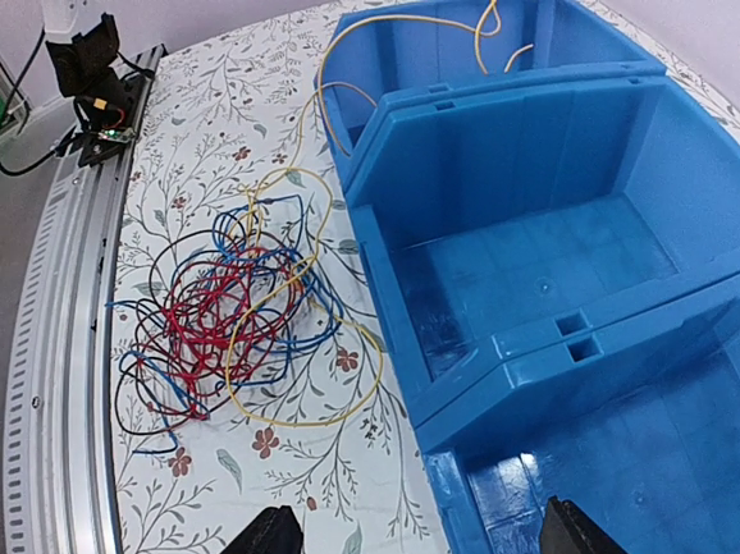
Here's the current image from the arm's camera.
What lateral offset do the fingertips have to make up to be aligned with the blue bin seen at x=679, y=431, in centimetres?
Something like 16.8 centimetres right.
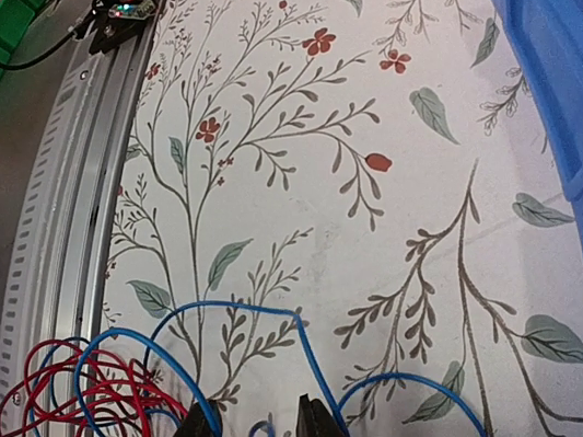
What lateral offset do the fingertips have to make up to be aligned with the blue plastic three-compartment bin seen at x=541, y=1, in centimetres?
Something like 8.2 centimetres right.
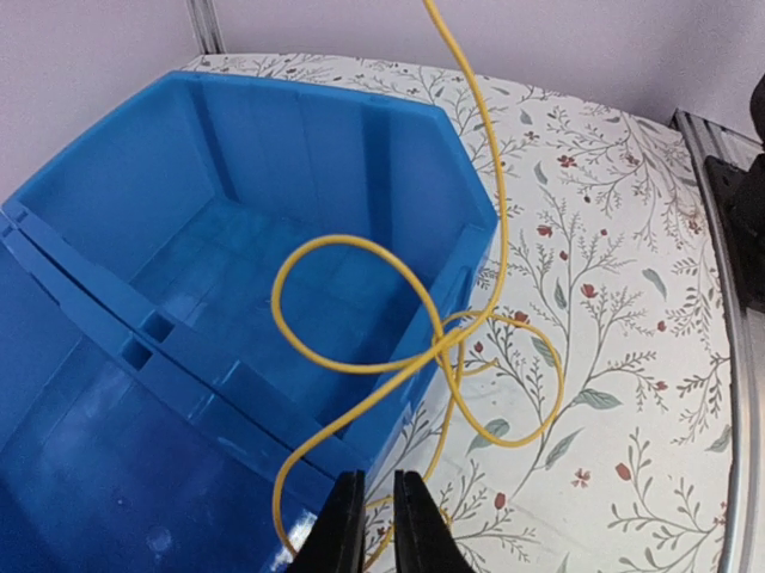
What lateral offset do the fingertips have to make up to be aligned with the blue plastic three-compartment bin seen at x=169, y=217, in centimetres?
Something like 16.0 centimetres left.
